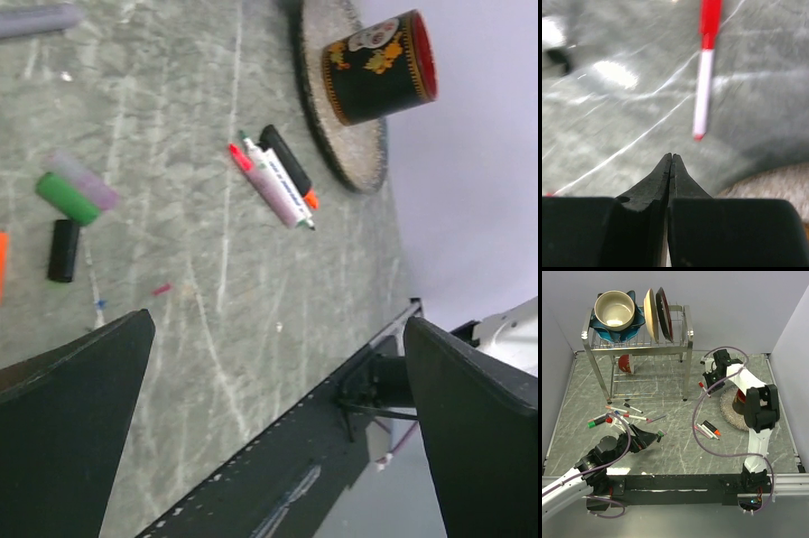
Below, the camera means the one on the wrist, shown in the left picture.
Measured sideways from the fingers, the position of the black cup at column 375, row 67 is 9.1 centimetres right.
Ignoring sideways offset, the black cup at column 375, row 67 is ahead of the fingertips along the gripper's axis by 40.6 centimetres.
